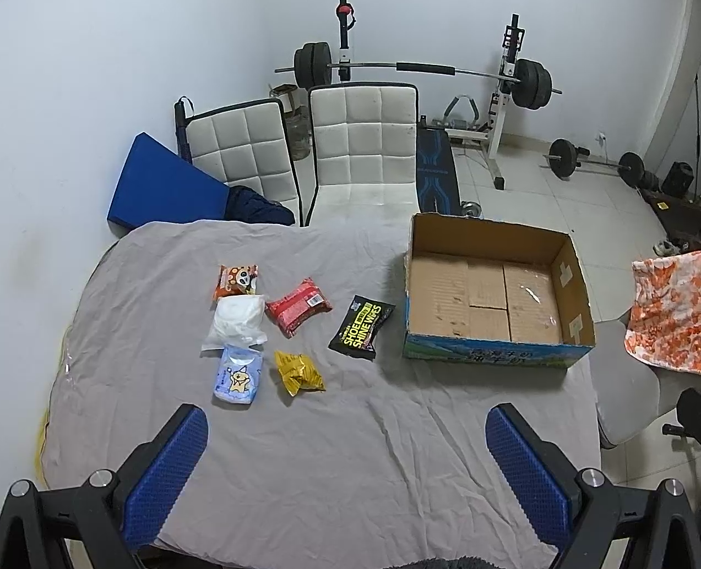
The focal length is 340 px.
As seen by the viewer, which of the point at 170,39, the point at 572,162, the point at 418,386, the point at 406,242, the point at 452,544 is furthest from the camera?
the point at 572,162

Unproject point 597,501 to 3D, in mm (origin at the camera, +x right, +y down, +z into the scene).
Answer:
(62, 52, 54)

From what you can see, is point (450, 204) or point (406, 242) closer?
point (406, 242)

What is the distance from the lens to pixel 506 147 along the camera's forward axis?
2.260 meters

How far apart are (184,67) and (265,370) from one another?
1147 millimetres

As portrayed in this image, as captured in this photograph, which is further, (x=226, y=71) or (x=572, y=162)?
(x=572, y=162)

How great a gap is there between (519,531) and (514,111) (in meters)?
2.518

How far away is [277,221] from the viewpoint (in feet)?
3.908

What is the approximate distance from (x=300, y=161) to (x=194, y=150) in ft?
3.485

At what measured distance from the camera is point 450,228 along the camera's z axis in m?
0.634

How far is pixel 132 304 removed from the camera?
654mm

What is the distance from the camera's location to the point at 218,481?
45.4 cm

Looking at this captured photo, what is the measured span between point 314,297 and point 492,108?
1991mm

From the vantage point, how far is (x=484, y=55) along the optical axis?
5.596 ft

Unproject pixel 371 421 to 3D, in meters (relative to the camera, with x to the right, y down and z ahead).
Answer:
(0.035, 0.219, 0.511)

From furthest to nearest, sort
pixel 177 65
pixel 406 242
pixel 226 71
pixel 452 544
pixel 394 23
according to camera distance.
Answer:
pixel 394 23 → pixel 226 71 → pixel 177 65 → pixel 406 242 → pixel 452 544

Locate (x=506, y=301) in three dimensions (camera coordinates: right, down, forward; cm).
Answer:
(31.1, 3.0, 62.7)

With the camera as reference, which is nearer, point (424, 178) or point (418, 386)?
point (418, 386)

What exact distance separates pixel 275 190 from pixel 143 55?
736mm

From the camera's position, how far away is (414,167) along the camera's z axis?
1262 mm

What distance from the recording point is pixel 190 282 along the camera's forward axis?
27.24 inches

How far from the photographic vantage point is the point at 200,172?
3.424 feet

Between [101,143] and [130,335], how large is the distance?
0.540m
